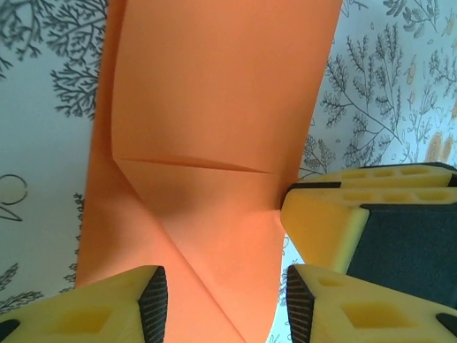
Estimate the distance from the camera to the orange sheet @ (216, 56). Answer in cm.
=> 10.8 centimeters
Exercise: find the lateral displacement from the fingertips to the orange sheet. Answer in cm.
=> left by 0.3 centimeters
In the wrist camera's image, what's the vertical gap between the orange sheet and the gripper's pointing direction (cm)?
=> up by 5.2 centimeters
